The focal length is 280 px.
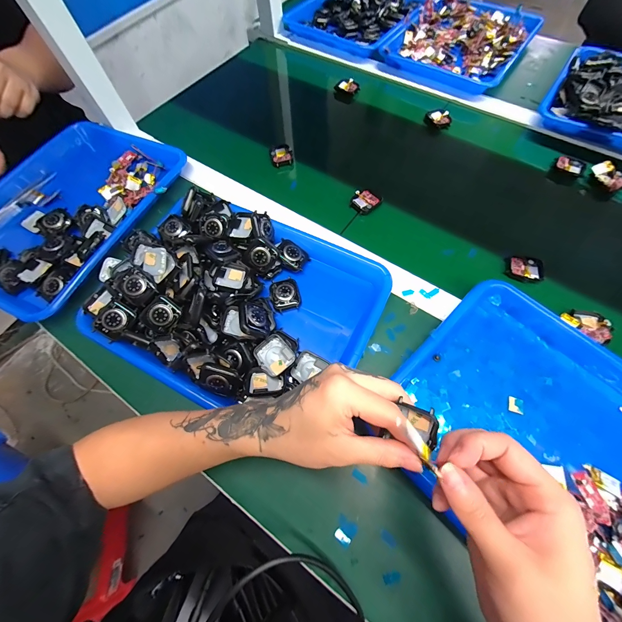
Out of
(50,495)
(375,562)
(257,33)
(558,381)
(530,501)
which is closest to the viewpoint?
(530,501)

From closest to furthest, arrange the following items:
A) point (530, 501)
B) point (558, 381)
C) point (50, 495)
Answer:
point (530, 501) → point (50, 495) → point (558, 381)

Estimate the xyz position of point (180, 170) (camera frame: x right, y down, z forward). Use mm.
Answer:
(-214, -230, 460)

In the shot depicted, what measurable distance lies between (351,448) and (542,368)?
26.9 cm

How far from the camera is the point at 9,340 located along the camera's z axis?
1.05 meters

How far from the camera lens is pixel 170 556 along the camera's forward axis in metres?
0.38

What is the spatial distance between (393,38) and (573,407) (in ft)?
2.42

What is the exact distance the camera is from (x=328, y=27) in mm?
635

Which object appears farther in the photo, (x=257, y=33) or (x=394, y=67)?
(x=257, y=33)

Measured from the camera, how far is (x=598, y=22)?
0.68 metres

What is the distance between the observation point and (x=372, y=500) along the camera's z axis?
28.5 cm

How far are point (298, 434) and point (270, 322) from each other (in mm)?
151

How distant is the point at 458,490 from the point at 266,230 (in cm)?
33.0

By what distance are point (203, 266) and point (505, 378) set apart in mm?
380

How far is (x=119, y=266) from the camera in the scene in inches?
14.25

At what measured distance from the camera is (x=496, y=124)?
1.767ft

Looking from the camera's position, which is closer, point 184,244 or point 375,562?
point 375,562

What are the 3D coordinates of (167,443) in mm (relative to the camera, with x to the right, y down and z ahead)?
(-125, 116, 244)

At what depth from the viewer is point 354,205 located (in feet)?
1.41

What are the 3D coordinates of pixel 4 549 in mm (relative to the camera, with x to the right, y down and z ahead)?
(-224, 174, 205)

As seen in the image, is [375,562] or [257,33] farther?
[257,33]

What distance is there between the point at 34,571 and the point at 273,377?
0.23 meters

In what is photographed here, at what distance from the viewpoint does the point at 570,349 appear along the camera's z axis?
324 millimetres
